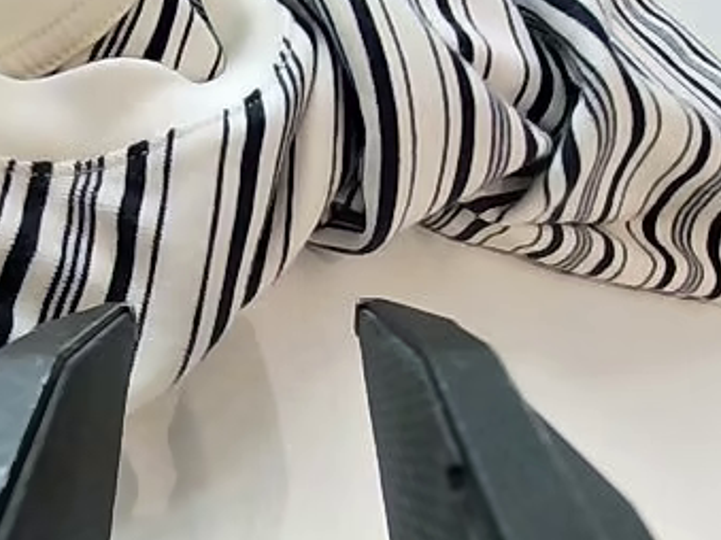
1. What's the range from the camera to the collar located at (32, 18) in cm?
That's 11.9 cm.
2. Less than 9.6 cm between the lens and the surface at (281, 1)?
no
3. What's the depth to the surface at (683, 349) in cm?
It's about 19.4 cm away.
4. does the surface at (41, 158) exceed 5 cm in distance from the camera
yes
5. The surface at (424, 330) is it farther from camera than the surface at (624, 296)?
no
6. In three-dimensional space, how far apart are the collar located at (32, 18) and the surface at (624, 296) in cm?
The distance is about 16.6 cm.
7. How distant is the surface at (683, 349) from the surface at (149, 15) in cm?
About 16.3 cm, straight-line.
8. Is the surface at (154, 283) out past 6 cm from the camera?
yes
